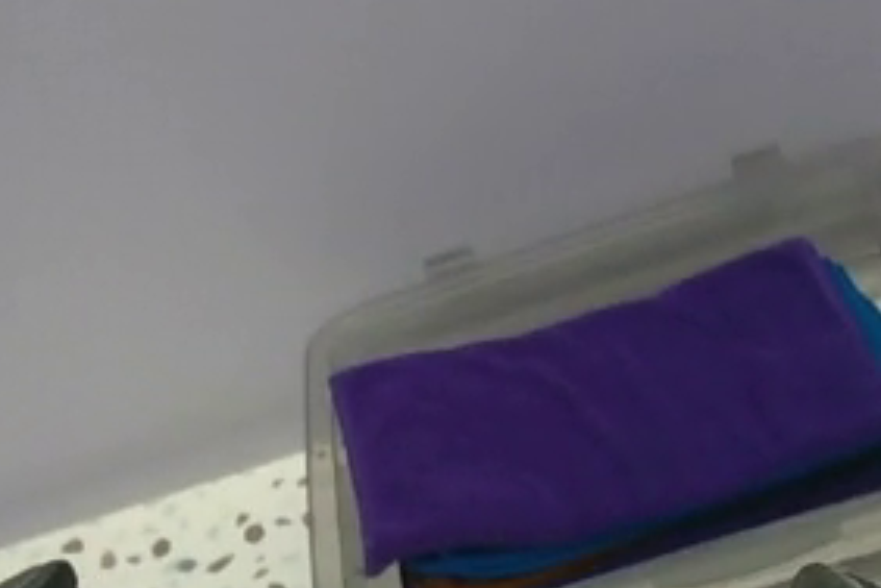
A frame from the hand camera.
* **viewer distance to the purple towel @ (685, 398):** 26.7 in
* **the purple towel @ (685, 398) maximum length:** 11.4 in
